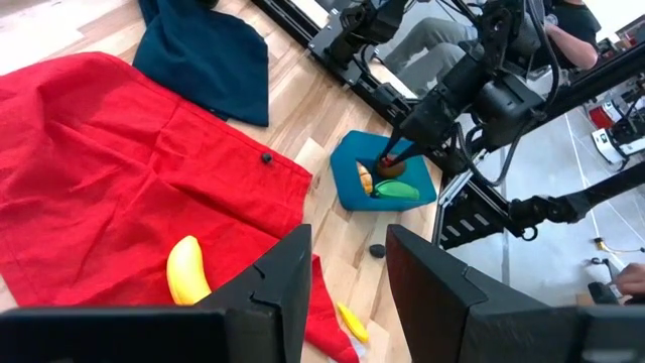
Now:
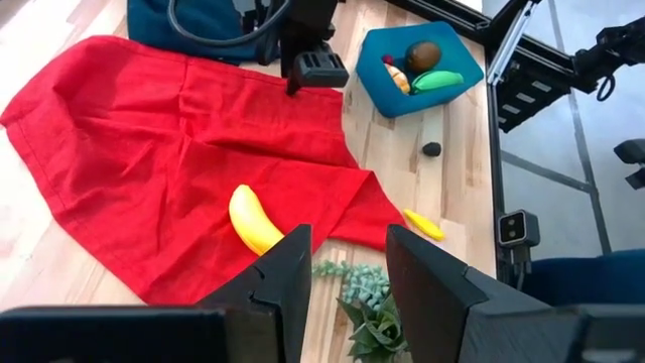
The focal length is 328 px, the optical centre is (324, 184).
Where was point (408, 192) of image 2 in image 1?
[346, 286]
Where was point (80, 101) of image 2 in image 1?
[58, 106]
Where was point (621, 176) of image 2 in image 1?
hidden
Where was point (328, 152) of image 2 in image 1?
[283, 227]
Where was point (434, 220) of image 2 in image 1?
[363, 320]
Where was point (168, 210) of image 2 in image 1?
[105, 239]
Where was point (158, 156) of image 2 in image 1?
[117, 183]
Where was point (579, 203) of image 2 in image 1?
hidden
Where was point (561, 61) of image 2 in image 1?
[500, 203]
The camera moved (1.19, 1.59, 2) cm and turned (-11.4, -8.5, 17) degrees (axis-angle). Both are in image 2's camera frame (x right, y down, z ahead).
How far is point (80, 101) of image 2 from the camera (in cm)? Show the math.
Match in image 1: (58, 106)
Lens distortion: small
Corrected for the turn = (58, 106) rotated by (11.4, 8.5, -17) degrees = (102, 118)
Disparity in x = 102 - 80 = 22 px
Pixels from centre = 102 - 324 = -222 px
Depth = (focal length * move right - pixels from centre * move ahead) / disparity = (328 * 1.19 - (-222) * 2) / 22 = (390.32 - (-444)) / 22 = 834.32 / 22 = 37.9 cm
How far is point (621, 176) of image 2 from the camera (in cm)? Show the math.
Match in image 1: hidden, so can't triangulate
Depth by eye ~ 220.0 cm
